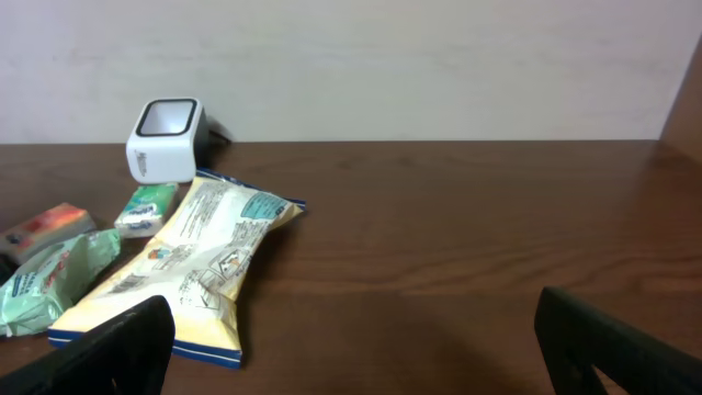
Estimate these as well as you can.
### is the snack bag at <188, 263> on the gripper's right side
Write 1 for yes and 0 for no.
0

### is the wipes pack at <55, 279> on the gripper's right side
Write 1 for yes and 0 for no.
0

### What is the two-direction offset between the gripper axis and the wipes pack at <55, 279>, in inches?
The in-plane displacement from the gripper axis to the wipes pack at <55, 279> amounts to 9.2 inches to the left and 4.2 inches down.

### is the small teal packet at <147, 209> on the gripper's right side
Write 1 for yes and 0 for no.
0

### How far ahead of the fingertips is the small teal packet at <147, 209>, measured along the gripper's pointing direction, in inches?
The small teal packet at <147, 209>: 10.6 inches.

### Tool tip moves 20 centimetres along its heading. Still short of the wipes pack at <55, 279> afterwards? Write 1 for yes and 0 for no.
0

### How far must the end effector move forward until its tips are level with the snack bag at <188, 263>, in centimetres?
Close to 17.0 centimetres.

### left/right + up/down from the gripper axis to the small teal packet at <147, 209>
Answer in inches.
It's 8.6 inches to the left and 4.0 inches down in the gripper's frame.

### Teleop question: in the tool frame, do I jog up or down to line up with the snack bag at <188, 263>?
For pointing at the snack bag at <188, 263>, the required vertical shift in the end effector's frame is down.

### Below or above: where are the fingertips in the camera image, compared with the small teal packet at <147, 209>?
The fingertips appear below the small teal packet at <147, 209> in the camera image.

